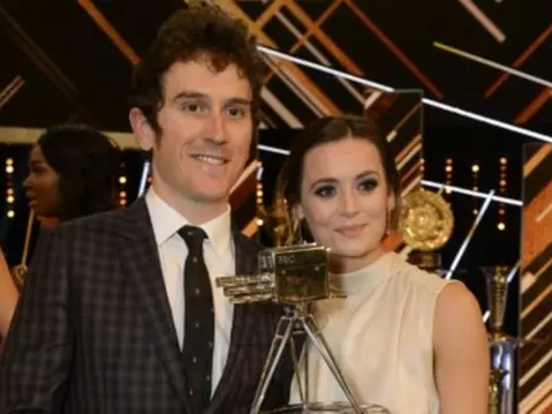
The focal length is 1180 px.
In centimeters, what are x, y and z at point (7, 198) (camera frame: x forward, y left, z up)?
(452, 103, 3)

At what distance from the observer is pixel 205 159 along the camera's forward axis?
1474mm

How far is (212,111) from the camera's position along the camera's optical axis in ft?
4.86

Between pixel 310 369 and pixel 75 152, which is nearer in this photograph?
pixel 310 369

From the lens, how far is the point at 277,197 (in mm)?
1908

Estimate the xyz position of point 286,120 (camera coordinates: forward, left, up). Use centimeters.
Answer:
(484, -4, 35)

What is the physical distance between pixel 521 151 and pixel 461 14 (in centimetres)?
61

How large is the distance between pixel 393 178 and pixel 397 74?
303 centimetres

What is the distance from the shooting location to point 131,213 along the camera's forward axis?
59.9 inches

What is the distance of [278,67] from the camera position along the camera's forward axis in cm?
483

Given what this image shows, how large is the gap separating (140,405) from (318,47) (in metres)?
3.57

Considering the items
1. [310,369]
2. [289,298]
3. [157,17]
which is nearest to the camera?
[289,298]

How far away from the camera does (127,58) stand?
4.70 metres

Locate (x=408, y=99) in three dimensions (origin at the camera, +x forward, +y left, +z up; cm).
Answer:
(435, -49, 40)

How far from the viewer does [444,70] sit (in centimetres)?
478

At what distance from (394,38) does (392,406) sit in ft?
10.6

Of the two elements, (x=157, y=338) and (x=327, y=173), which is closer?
(x=157, y=338)

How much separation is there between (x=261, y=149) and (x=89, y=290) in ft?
11.3

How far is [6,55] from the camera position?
4.56m

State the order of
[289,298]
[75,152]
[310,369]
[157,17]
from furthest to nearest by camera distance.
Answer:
[157,17] → [75,152] → [310,369] → [289,298]

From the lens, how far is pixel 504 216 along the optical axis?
195 inches

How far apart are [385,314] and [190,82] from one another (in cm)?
53

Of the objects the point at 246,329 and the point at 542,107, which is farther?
the point at 542,107
